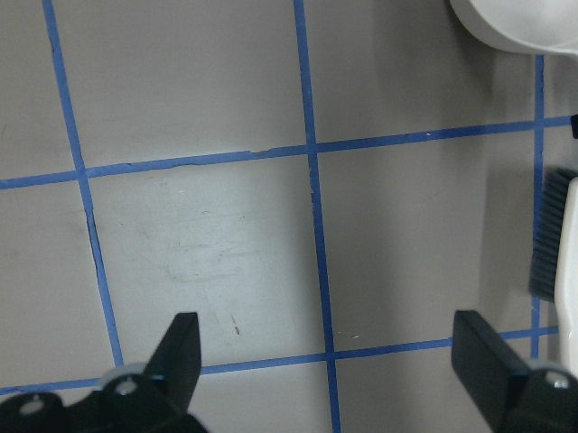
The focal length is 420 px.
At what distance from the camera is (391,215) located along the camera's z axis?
0.455m

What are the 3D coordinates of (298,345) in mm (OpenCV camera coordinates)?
(2, 148, 481)

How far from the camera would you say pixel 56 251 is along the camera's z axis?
44.9 cm

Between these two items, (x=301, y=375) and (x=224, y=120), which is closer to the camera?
(x=224, y=120)

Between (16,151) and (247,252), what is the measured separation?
0.256 metres

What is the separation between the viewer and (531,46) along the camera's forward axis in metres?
0.367

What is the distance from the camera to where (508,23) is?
418mm

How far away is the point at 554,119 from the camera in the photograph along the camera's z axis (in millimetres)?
441

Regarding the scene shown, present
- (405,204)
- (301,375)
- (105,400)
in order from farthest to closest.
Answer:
(301,375) > (405,204) > (105,400)

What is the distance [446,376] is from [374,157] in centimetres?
27.3

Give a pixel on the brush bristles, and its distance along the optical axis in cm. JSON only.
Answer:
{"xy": [545, 234], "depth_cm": 46.4}

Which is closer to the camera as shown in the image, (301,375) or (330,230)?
(330,230)

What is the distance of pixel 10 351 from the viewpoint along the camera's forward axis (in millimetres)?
470

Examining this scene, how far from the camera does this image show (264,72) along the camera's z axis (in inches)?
16.60

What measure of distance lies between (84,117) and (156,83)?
0.081 meters

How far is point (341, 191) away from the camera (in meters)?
0.448

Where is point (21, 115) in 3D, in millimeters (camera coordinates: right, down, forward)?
(-275, -100, 420)

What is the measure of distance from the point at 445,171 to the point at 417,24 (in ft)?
0.496
